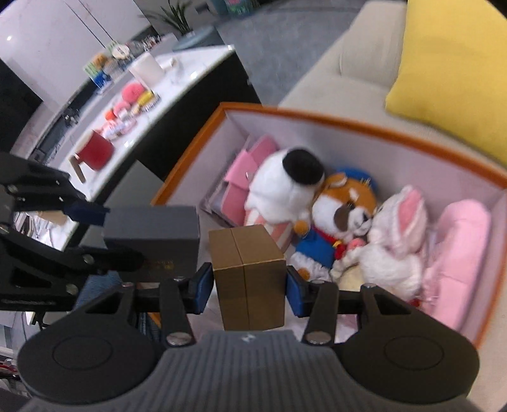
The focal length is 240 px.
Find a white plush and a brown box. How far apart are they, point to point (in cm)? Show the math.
White plush: pixel (282, 187), depth ≈ 21.8 cm
Brown box: pixel (250, 279), depth ≈ 11.8 cm
Difference across the image ≈ 6.5 cm
Depth difference = 21.8 - 11.8 = 10.0 cm
Straight-line distance = sqrt(difference across the image^2 + depth difference^2) = sqrt(6.5^2 + 10.0^2) = 11.9 cm
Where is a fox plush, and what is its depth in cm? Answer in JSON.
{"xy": [345, 215], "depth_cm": 19.9}
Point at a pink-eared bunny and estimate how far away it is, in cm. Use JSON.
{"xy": [396, 241], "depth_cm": 14.6}
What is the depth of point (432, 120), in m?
0.234
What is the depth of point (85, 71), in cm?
137.8
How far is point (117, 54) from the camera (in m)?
1.440
